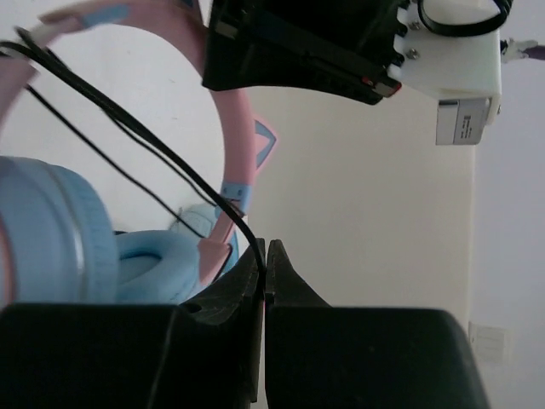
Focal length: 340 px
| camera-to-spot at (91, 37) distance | 0.428 m |
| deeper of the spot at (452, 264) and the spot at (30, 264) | The spot at (452, 264) |
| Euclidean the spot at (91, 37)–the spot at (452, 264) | 0.797 m |
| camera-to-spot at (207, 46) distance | 0.187 m |
